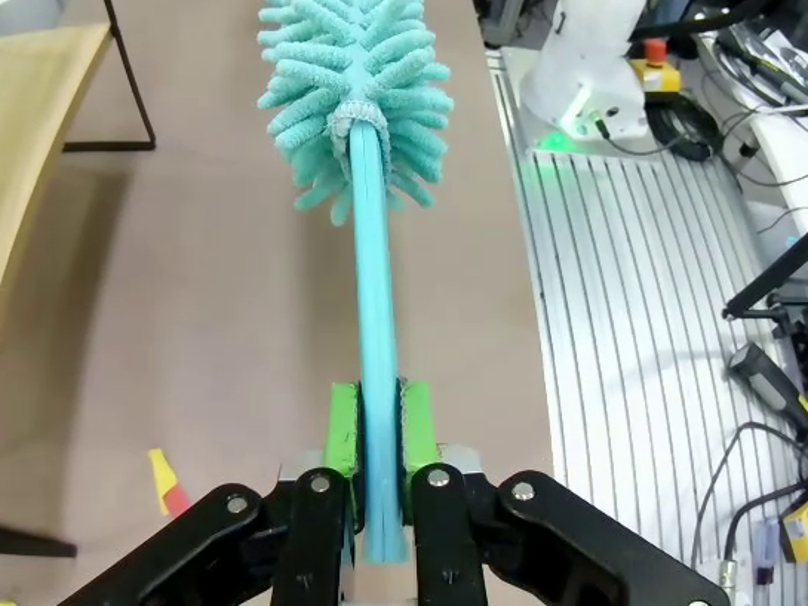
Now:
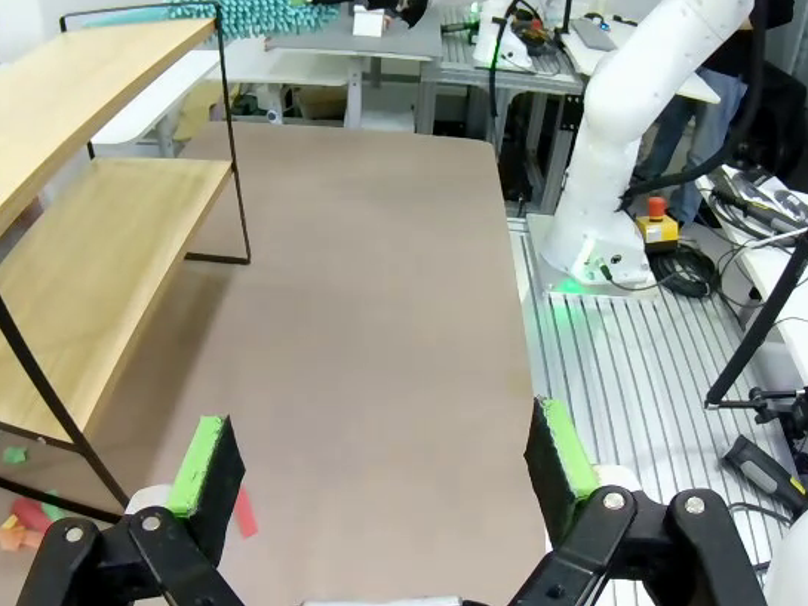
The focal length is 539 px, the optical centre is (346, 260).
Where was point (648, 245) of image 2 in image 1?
[646, 95]
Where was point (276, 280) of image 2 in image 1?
[192, 170]
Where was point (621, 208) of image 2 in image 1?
[624, 54]
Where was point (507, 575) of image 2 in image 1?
hidden
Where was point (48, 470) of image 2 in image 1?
out of view
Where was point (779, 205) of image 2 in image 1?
[786, 66]
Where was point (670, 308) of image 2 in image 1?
[671, 173]
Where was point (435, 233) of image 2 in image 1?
hidden
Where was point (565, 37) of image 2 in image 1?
out of view
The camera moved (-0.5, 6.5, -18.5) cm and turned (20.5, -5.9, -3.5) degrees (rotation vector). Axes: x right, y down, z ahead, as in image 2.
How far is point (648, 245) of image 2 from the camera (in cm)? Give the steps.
Match in image 1: (646, 95)
Lens distortion: too large to triangulate
Depth ≈ 95.0 cm
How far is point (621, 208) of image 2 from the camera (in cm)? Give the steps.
Match in image 1: (624, 54)
Lens distortion: too large to triangulate
Depth ≈ 88.0 cm
